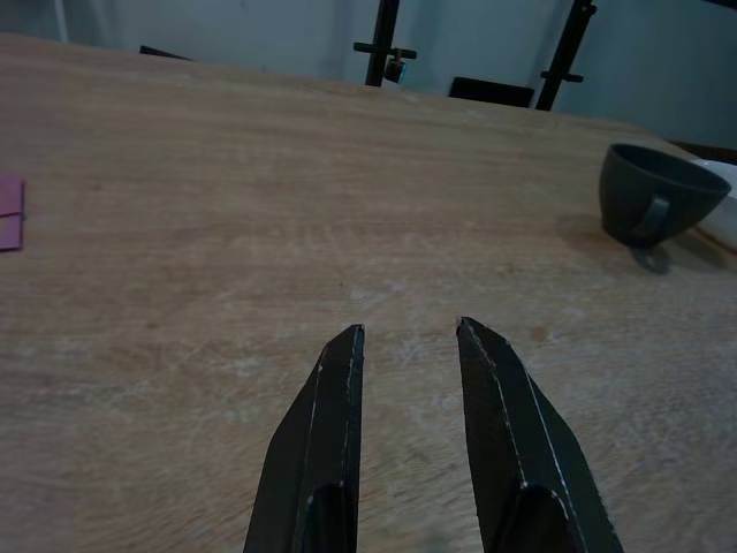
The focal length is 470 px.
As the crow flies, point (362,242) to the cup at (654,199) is 8.9 inches.
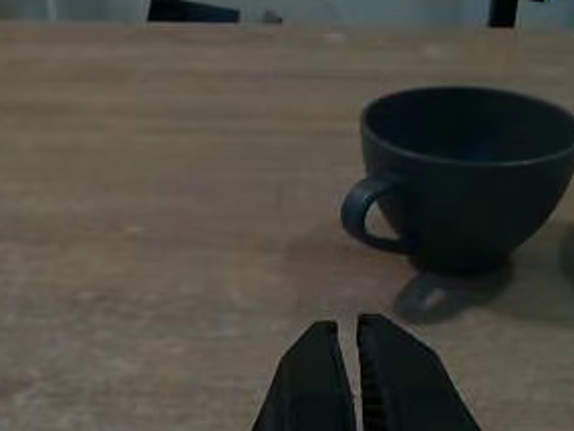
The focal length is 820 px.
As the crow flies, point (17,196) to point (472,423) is 15.4 inches.
